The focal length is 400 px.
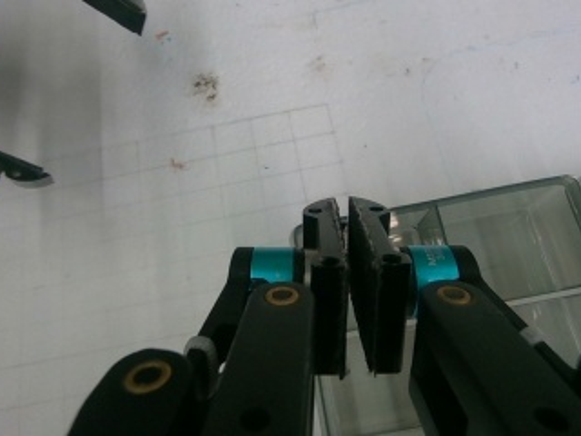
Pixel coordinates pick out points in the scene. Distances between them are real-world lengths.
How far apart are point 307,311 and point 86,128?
0.24 meters

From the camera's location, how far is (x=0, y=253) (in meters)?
0.23

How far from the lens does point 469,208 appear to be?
212 mm

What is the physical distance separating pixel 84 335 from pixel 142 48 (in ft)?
0.61

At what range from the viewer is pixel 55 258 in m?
0.23

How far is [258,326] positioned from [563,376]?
1.79 inches

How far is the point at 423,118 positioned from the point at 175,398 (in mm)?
219

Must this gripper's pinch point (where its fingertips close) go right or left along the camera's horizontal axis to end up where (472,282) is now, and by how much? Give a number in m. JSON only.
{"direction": "right", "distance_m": 0.025}

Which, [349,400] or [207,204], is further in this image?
[207,204]

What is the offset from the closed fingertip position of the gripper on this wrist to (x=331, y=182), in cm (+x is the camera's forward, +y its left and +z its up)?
(11.3, -1.2, 2.7)

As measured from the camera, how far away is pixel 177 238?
0.23 meters

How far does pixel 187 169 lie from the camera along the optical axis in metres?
0.24

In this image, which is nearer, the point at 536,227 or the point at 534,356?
the point at 534,356

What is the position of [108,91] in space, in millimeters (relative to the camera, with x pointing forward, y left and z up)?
(259, 119, 82)

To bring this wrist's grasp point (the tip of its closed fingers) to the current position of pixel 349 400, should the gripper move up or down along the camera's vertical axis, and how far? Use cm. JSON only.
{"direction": "down", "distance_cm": 8.3}

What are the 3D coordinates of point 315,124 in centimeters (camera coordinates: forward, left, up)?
(23.7, -1.5, 5.6)

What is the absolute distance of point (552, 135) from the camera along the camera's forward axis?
219 mm

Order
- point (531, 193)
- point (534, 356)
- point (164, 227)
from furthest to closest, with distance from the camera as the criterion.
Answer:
point (164, 227)
point (531, 193)
point (534, 356)

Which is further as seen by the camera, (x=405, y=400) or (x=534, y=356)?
(x=405, y=400)

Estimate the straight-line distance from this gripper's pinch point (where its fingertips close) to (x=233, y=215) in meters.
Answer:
0.12

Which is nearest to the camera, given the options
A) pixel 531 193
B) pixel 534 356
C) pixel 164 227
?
pixel 534 356

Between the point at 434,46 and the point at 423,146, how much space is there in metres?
0.07

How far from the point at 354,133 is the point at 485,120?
0.08 m

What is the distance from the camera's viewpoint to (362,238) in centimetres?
9.1

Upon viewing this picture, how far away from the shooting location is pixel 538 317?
0.631ft

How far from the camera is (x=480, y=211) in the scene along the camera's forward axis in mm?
211

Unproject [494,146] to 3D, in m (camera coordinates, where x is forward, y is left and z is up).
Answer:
(0.221, -0.116, 0.041)
